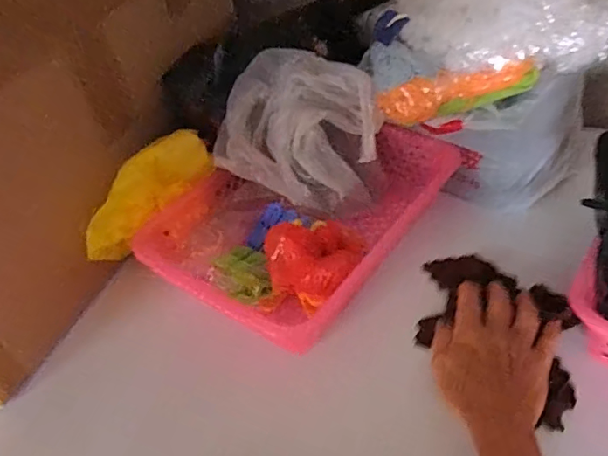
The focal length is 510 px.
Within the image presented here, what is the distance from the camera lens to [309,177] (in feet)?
1.779

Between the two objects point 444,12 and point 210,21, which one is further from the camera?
point 210,21

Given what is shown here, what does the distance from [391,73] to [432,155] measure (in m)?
0.128

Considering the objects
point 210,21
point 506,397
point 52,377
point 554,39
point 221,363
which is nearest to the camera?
point 506,397

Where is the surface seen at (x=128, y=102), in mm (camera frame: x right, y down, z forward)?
(-194, -139, 585)

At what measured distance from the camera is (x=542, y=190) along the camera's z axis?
1.881 ft

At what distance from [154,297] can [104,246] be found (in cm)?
7.1

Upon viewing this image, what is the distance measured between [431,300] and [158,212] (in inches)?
11.39

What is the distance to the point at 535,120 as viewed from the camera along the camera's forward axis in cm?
51.8

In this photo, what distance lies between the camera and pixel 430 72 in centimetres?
47.1

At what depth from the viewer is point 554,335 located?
1.448 feet

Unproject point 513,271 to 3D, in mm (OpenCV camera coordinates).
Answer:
(213, 44, 512)

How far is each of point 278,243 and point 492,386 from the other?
0.665ft

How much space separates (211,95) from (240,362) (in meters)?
0.324

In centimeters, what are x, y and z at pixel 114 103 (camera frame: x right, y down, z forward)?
(-20.5, -13.5, 57.0)

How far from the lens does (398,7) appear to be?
51.1 centimetres

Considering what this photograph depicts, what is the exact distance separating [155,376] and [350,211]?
0.261 meters

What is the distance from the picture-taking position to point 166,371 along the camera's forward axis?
53.5 cm

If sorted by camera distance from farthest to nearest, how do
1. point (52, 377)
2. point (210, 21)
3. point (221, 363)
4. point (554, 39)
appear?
point (210, 21) > point (221, 363) > point (52, 377) > point (554, 39)

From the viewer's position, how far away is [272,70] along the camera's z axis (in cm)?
55.1

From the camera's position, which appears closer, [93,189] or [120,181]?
[120,181]

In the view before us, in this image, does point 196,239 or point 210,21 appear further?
point 210,21

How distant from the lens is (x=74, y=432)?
498 millimetres
